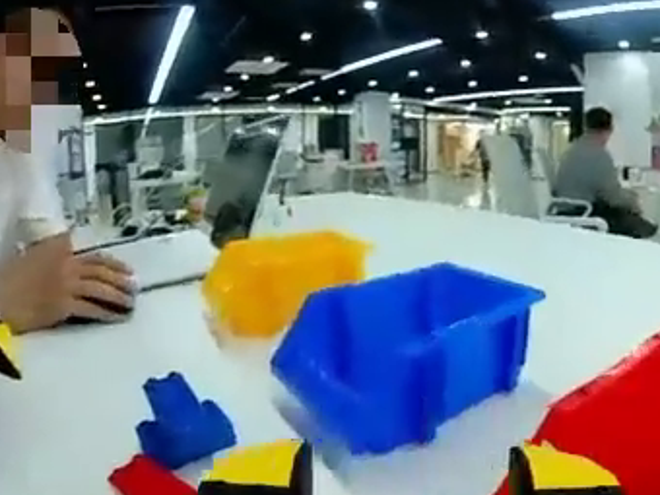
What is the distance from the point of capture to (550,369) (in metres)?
0.30

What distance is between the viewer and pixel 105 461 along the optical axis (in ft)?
0.72

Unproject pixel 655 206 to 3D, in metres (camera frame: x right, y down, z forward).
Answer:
(2.267, -0.310, 2.219)

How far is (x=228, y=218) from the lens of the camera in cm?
74.0

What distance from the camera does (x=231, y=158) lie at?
856mm

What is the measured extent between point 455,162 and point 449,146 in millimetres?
211

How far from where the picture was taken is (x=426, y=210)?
1.20m

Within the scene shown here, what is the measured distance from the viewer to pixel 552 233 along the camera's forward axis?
0.82m

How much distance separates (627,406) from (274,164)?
57.7cm

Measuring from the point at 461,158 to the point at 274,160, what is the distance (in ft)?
15.17

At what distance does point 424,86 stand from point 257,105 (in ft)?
8.11

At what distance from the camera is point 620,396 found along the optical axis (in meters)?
0.15

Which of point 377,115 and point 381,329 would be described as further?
point 377,115

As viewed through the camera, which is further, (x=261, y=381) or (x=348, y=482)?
(x=261, y=381)

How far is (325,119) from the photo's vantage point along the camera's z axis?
5.60 metres

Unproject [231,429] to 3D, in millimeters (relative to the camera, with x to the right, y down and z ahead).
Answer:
(-66, 114, 238)

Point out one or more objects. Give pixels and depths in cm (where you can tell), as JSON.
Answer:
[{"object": "blue bin", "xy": [400, 350]}, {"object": "blue blocks", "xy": [183, 420], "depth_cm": 21.9}]

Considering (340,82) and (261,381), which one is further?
(340,82)
